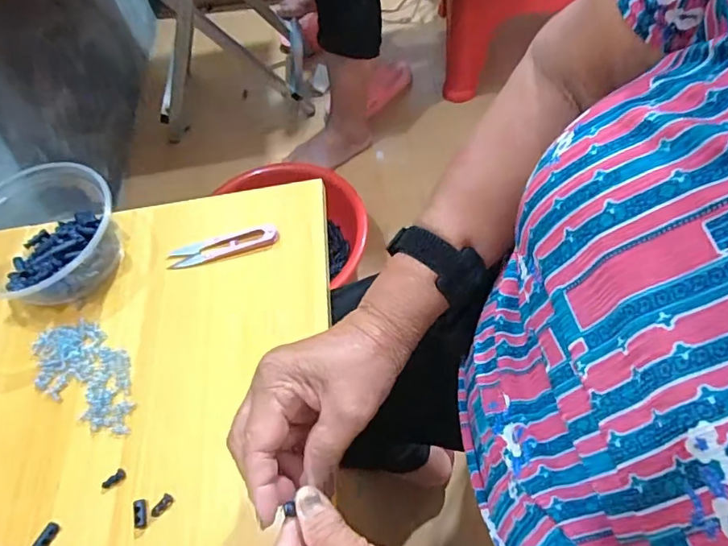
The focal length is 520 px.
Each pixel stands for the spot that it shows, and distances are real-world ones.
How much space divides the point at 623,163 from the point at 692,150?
27mm

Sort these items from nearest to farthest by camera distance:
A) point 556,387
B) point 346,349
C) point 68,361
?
point 556,387 → point 346,349 → point 68,361

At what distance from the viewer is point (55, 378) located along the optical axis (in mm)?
450

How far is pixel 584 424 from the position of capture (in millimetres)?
226

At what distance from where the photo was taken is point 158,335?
0.46 metres

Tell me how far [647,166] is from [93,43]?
4.168 feet

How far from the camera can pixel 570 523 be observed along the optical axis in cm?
23.3

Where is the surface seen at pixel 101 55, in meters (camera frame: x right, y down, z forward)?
(-0.567, -0.474, 1.181)

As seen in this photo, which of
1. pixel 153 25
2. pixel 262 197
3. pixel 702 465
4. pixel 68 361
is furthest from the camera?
pixel 153 25

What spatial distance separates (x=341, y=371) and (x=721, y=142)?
0.23 metres

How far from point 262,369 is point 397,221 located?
86.5 cm

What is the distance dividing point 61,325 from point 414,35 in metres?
1.14

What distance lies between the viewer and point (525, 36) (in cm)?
109.9

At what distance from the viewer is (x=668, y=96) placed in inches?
7.84

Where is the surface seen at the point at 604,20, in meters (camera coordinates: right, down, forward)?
(0.122, -0.129, 0.253)

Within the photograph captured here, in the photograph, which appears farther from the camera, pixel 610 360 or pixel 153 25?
pixel 153 25

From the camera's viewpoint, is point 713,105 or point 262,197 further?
point 262,197

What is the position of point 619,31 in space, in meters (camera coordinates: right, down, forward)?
(0.126, -0.119, 0.245)

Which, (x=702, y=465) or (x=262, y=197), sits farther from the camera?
(x=262, y=197)

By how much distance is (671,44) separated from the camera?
0.22 metres

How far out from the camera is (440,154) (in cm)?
119.8

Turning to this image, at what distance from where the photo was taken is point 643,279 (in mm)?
185

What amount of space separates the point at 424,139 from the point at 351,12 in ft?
1.13
